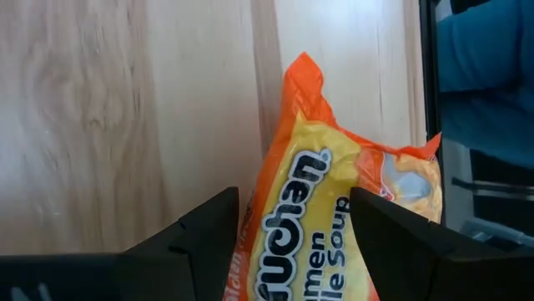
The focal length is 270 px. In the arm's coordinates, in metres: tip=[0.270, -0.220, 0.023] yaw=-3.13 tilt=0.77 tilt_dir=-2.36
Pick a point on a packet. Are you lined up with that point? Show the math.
Packet: pixel (297, 260)
Spot straight below the gripper: (294, 200)
Gap right in the picture ≈ -0.007 m
Gap up in the picture ≈ -0.020 m
Picture right, in the arm's axes = (cos(yaw), sin(yaw)) = (cos(-3.13), sin(-3.13)) = (-1.000, -0.012)
Picture up, in the arm's axes = (-sin(yaw), cos(yaw)) = (0.012, -1.000)
Move = gap right × picture right + gap up × picture up = -0.007 × (-1.000, -0.012) + (-0.020) × (0.012, -1.000) = (0.007, 0.020) m
New position = tip + move = (0.270, -0.220) + (0.007, 0.020) = (0.277, -0.200) m
Distance to move = √(0.007² + 0.020²) = 0.021 m
Lined up (within 0.02 m)? 0.021 ≥ 0.02, so no
